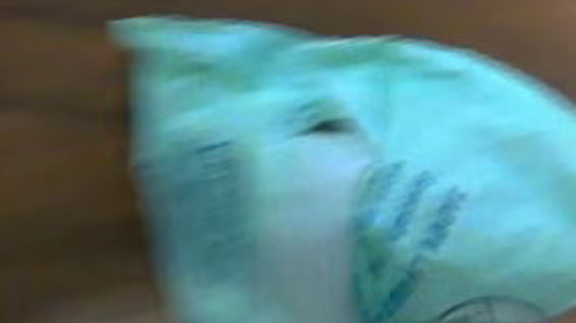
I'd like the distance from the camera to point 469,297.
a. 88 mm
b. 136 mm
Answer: b. 136 mm
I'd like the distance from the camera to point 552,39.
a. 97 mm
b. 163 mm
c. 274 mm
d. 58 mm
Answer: b. 163 mm
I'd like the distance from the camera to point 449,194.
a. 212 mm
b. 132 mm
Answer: b. 132 mm
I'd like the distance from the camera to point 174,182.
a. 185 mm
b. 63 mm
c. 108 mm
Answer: c. 108 mm
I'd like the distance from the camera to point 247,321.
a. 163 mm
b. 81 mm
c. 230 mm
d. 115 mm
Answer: d. 115 mm
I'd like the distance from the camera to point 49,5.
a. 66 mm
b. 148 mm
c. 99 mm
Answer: c. 99 mm
